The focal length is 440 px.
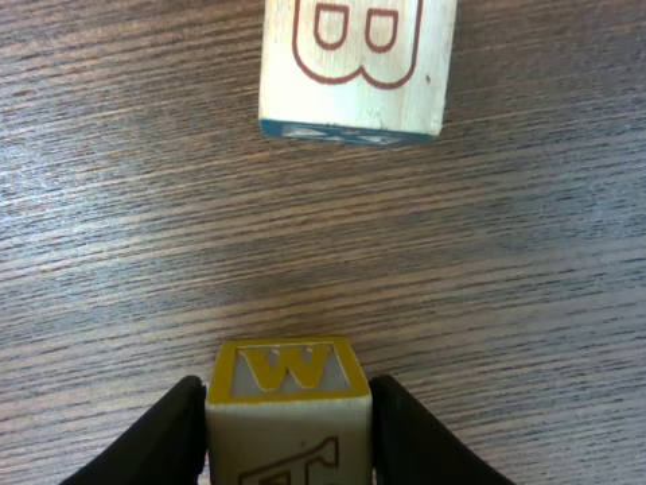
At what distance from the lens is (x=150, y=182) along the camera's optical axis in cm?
9.7

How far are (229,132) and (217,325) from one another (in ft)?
0.148

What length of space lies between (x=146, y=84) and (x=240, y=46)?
0.073 ft

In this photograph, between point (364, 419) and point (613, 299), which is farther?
point (613, 299)

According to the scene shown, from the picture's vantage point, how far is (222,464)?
7.8cm

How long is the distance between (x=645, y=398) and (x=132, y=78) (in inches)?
5.78

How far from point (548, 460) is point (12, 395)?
0.449 ft

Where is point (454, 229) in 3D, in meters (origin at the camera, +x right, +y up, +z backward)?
(0.030, 0.003, -0.105)

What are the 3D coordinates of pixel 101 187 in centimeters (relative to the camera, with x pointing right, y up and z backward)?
(-5.0, 1.2, -9.6)

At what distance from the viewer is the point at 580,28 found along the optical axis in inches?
3.92

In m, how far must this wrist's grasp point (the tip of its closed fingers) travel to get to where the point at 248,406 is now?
0.019

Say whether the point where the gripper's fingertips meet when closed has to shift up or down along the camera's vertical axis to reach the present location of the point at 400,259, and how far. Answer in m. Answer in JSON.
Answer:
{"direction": "up", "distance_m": 0.030}

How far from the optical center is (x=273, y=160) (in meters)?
0.099

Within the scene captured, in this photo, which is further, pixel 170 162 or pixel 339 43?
pixel 170 162

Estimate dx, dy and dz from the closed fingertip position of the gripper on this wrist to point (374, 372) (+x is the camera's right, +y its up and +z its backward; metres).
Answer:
(0.020, 0.002, -0.014)

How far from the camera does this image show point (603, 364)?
0.114 meters

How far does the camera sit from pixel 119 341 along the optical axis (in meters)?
0.102

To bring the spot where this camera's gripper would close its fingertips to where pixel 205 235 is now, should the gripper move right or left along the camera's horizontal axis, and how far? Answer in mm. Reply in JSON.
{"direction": "left", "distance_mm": 20}

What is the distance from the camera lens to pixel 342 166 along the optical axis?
10.0 cm

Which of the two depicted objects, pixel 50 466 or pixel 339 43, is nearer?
pixel 339 43

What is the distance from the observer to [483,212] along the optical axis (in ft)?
0.343

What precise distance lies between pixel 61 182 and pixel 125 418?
2.33 inches

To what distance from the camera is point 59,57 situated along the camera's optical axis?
9.0 centimetres

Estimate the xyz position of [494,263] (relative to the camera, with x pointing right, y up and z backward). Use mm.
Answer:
(41, -5, -107)

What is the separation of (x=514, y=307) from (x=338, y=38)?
77 millimetres
